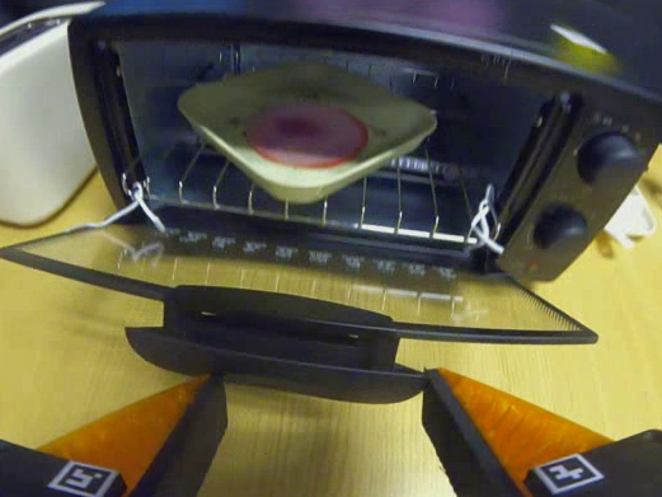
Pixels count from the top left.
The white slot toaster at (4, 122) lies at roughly 22.3 cm from the camera.
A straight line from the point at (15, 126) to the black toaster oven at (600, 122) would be 38.3 cm long.
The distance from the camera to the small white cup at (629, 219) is 36.3 cm.
